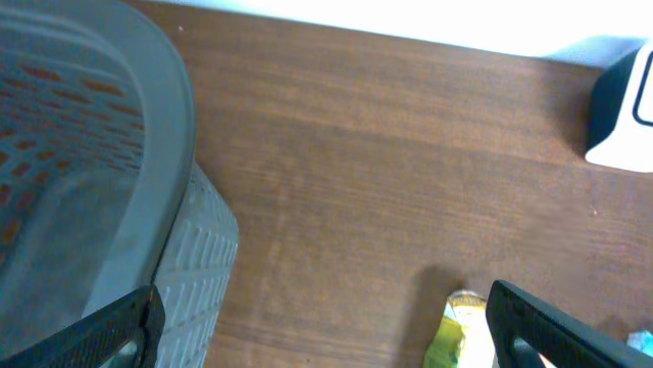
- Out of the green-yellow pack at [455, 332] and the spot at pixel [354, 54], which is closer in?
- The green-yellow pack at [455, 332] is nearer.
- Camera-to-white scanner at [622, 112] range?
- About 0.360 metres.
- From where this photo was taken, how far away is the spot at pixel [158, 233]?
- Looks like 0.122 metres.
